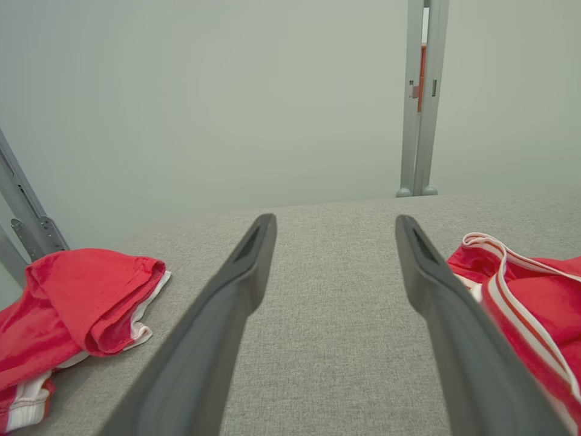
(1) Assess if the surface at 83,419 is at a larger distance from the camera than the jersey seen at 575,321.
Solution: Yes.
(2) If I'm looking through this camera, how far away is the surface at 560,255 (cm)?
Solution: Roughly 27.3 centimeters from the viewpoint.
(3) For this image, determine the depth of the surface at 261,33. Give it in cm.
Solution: It's 59.5 centimeters away.
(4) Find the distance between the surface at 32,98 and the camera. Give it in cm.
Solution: 70.6 centimeters.
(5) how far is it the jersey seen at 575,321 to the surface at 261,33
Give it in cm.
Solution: approx 66.1 centimeters
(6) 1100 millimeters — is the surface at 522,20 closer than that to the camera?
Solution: Yes.
